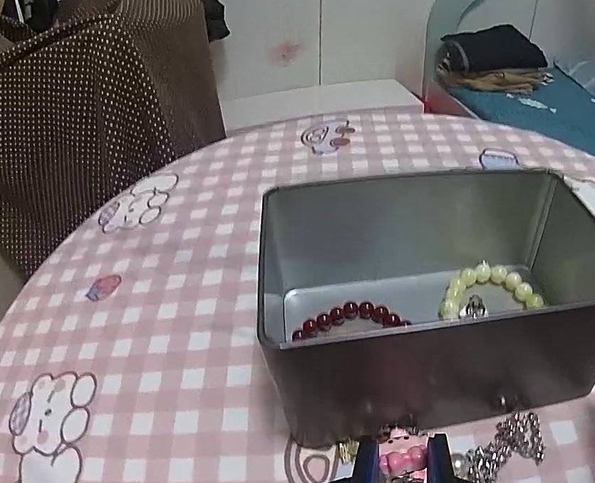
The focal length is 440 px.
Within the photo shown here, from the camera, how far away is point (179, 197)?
13.81 inches

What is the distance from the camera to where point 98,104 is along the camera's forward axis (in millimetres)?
701

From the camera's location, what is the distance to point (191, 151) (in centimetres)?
92.9

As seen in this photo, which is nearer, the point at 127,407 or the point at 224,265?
the point at 127,407

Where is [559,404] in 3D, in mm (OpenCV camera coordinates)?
(118, 71, 164)

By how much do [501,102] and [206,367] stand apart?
1.285 m

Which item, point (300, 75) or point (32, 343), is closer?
point (32, 343)

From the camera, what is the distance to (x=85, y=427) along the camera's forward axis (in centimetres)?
19.4

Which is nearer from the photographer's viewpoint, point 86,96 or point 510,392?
point 510,392

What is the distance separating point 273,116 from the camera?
4.415ft

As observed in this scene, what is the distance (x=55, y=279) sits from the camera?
0.972ft

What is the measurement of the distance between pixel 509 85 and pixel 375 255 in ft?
4.295

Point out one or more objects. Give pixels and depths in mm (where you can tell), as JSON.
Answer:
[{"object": "round table", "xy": [134, 403], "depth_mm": 201}, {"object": "chain", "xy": [511, 446]}]

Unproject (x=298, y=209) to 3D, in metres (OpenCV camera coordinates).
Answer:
(0.000, -0.015, 0.209)

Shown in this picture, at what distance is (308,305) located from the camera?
0.233m

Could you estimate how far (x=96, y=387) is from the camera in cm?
21.3

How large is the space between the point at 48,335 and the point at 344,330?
0.193 meters

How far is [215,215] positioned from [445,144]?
0.671ft
